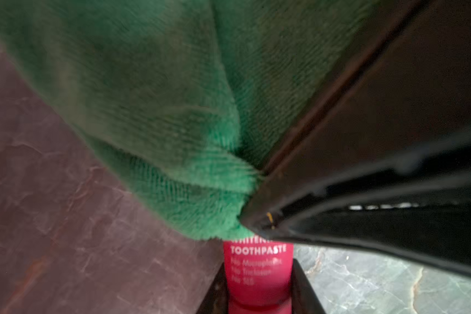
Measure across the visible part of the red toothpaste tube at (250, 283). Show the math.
Physical span ≈ 2.6 cm
Opposite edges: (227, 283), (291, 283)
Span in pixels = 291 - 227 = 64 px
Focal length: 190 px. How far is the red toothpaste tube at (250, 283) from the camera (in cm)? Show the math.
Depth = focal length × physical span / span in pixels = 190 × 2.6 / 64 = 7.7 cm
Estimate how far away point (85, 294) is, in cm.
9.5
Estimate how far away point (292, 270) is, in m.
0.085
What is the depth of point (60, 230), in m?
0.090
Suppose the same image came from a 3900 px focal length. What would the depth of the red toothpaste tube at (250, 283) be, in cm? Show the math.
Depth = focal length × physical span / span in pixels = 3900 × 2.6 / 64 = 158.4 cm
